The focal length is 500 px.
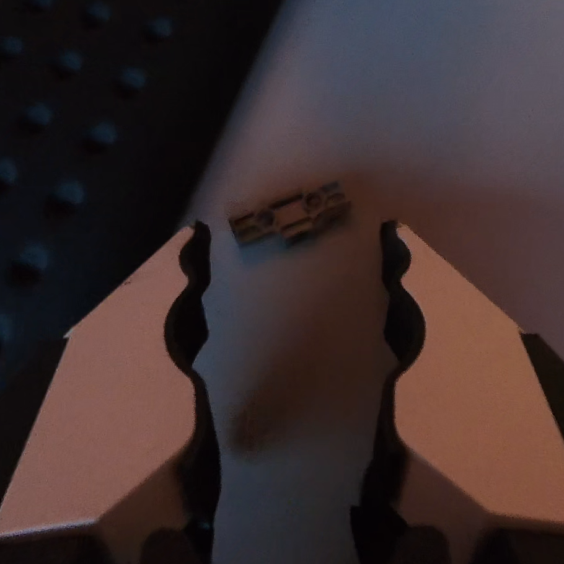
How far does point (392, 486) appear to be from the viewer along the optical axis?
2.97 inches

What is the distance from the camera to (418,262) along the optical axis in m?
0.11

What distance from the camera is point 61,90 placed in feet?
0.53

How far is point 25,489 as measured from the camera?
6.9 centimetres

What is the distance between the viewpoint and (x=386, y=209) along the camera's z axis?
159mm

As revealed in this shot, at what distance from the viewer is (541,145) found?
159 mm

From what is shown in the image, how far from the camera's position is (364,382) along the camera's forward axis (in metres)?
0.14

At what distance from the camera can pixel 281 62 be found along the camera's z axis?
0.18 m

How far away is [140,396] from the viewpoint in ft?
0.27
